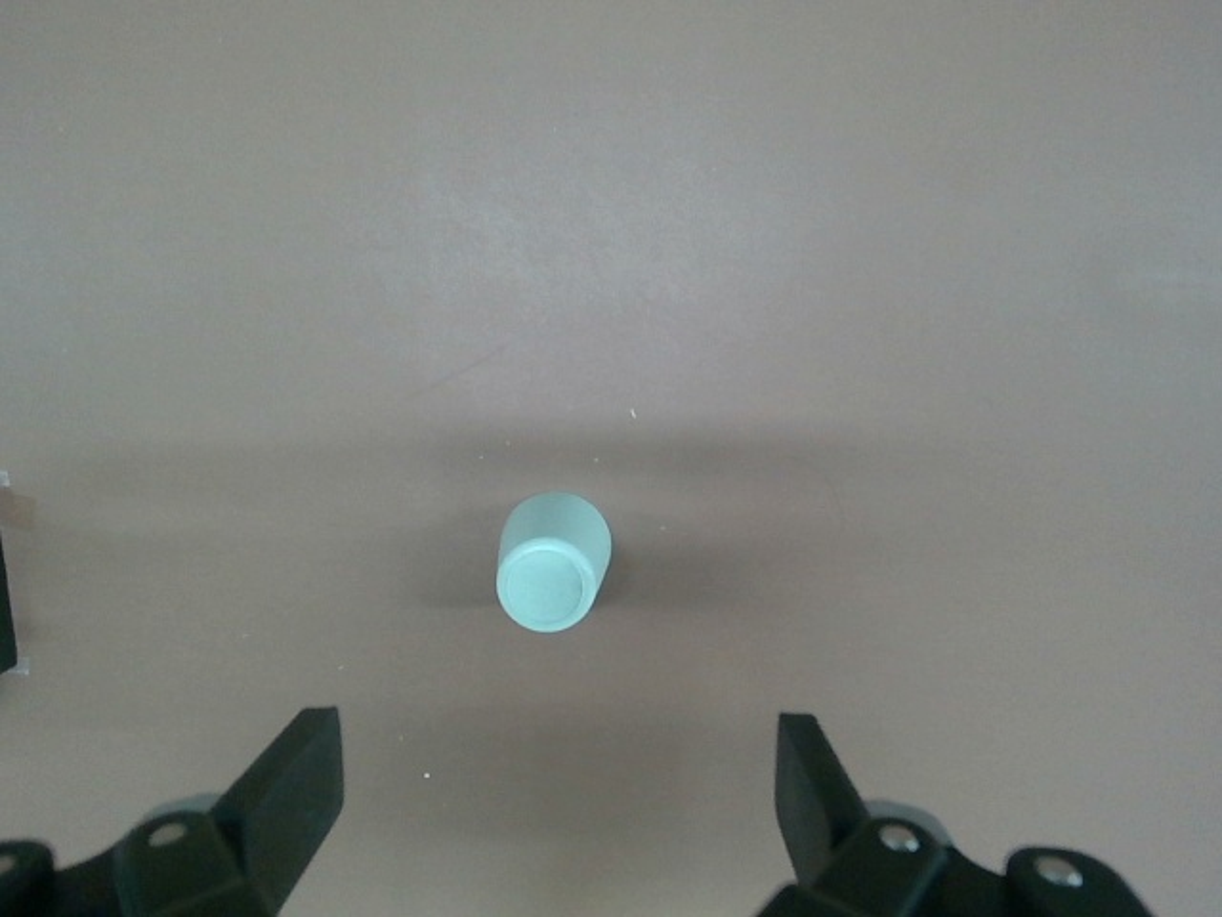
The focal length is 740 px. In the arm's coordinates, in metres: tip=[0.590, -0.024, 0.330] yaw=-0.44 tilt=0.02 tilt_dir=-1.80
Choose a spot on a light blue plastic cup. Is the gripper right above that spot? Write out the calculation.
Light blue plastic cup: pixel (554, 562)
Where the gripper would land: (592, 482)
Gap right in the picture ≈ -0.020 m
Gap up in the picture ≈ -0.032 m
Picture right, in the arm's axes = (cos(yaw), sin(yaw)) = (cos(-0.44), sin(-0.44)) = (0.905, -0.426)
Picture up, in the arm's axes = (-sin(yaw), cos(yaw)) = (0.426, 0.905)
Move = gap right × picture right + gap up × picture up = -0.020 × (0.905, -0.426) + (-0.032) × (0.426, 0.905) = (-0.032, -0.020) m
New position = tip + move = (0.590, -0.024) + (-0.032, -0.020) = (0.558, -0.044) m
Distance to move = √((-0.032)² + (-0.020)²) = 0.038 m
Lined up (within 0.02 m)? 0.038 ≥ 0.02, so no
